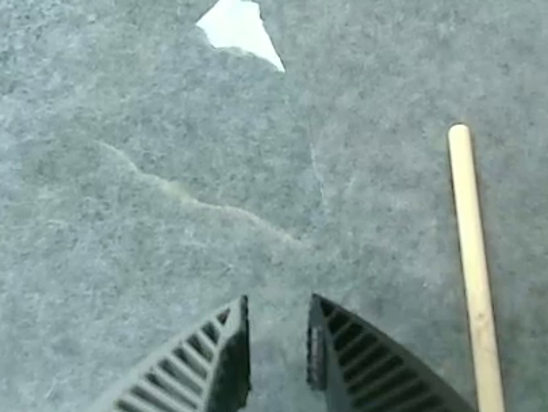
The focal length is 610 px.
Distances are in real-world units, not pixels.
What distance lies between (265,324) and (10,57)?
104 mm

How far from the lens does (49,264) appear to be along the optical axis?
0.158m

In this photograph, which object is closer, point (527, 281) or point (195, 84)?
point (527, 281)

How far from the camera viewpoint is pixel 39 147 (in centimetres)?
16.8

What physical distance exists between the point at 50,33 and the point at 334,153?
88 mm

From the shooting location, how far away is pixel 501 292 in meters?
0.147

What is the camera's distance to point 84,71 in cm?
17.3

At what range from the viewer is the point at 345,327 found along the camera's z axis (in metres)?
0.118

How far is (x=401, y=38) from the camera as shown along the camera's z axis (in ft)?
0.554

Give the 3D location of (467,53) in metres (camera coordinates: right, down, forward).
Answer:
(0.053, -0.042, 0.166)

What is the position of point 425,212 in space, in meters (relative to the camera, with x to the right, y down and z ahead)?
(0.039, 0.002, 0.154)

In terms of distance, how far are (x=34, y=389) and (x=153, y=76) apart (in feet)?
0.283

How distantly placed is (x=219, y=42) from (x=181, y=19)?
1.3cm

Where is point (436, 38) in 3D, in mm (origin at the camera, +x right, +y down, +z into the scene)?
(45, -46, 168)

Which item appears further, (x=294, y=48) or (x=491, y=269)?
(x=294, y=48)

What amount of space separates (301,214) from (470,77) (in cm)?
5.9

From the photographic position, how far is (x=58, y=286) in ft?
0.512

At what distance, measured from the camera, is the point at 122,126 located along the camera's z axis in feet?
0.550

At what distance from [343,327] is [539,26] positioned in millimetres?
106

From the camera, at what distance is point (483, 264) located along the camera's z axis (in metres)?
0.147
